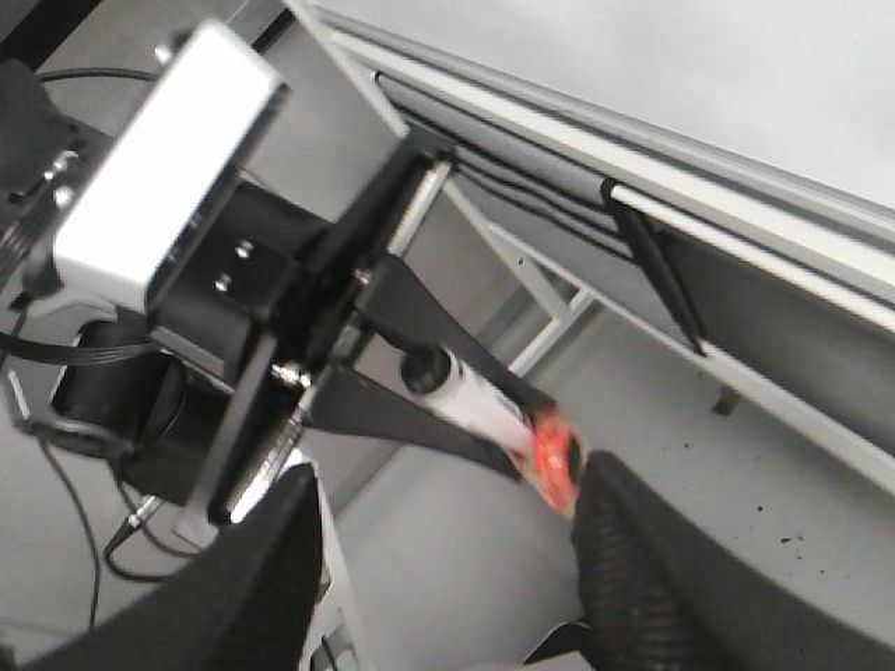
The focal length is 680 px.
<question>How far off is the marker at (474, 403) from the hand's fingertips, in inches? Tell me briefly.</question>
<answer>Measured from the fingertips, the marker at (474, 403) is 2.9 in away.</answer>
